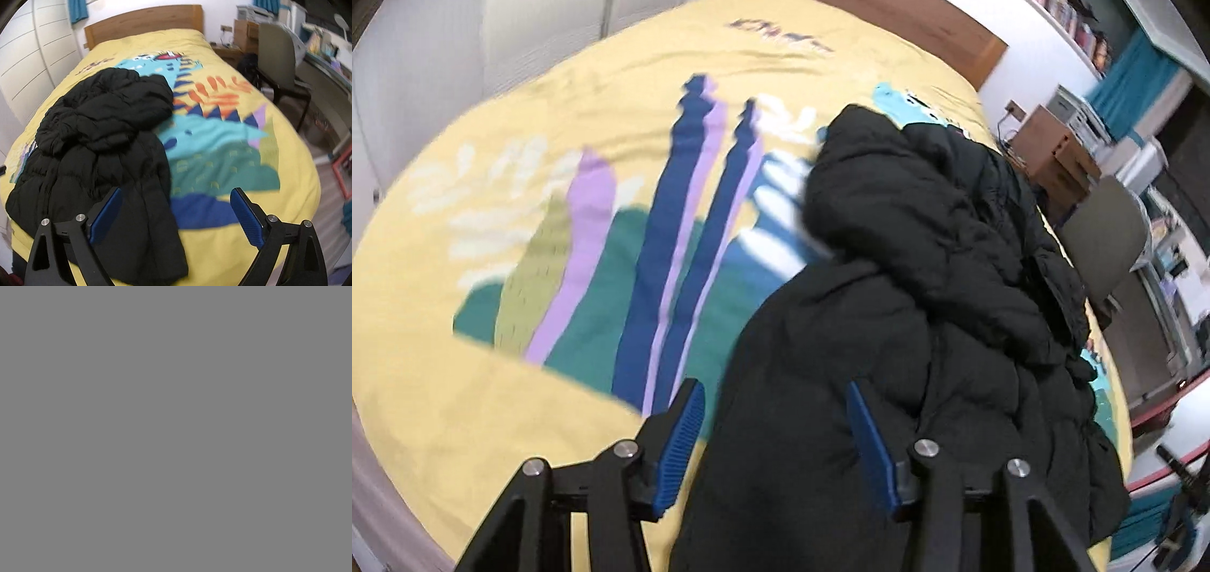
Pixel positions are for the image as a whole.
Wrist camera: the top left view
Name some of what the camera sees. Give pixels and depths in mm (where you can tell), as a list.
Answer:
- printer (253, 11)
- grey chair (278, 61): 635 mm
- cover (242, 233)
- wooden headboard (145, 20)
- jacket (104, 135): 280 mm

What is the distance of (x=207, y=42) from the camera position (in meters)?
1.224

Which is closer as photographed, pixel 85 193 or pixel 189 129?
pixel 85 193

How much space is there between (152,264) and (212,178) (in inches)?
7.58

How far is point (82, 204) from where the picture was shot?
7.07 inches

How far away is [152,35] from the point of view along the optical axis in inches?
48.11

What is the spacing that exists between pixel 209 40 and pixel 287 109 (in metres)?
1.319

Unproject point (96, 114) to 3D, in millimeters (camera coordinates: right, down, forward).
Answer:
(-192, -71, 298)

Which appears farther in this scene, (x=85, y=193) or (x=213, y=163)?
(x=213, y=163)

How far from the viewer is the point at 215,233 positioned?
0.647 ft

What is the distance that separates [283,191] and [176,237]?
0.238 metres

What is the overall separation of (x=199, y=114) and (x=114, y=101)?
235mm

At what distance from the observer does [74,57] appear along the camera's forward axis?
4.435 ft

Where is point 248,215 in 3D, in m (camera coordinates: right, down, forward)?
(0.048, 0.047, 0.075)

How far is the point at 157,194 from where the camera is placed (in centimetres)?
22.4

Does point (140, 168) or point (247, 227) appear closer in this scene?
point (247, 227)

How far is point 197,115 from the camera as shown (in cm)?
38.9

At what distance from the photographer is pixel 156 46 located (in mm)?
1078
